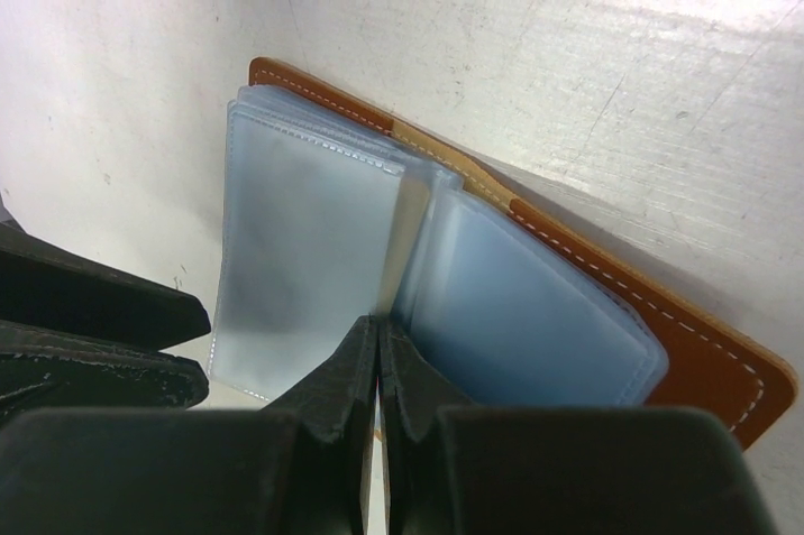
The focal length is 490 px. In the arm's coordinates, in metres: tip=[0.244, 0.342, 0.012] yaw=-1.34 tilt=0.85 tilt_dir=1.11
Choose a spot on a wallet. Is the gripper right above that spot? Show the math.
Wallet: pixel (380, 227)
Spot straight below the gripper: (392, 320)
Error right in the picture ≈ 0.005 m (measured in the arm's xy plane; from this camera angle, the point appears left of the landing spot)
Error up in the picture ≈ 0.034 m
Picture right, in the arm's axes = (cos(yaw), sin(yaw)) = (cos(-1.34), sin(-1.34)) = (0.229, -0.973)
Picture up, in the arm's axes = (-sin(yaw), cos(yaw)) = (0.973, 0.229)
Move = error right * picture right + error up * picture up = 0.005 * (0.229, -0.973) + 0.034 * (0.973, 0.229) = (0.034, 0.003) m
Goal = tip + move = (0.244, 0.342) + (0.034, 0.003) = (0.278, 0.345) m
Length of the move = sqrt(0.034^2 + 0.003^2) = 0.034 m
Lined up (within 0.02 m)? 0.034 >= 0.02, so no
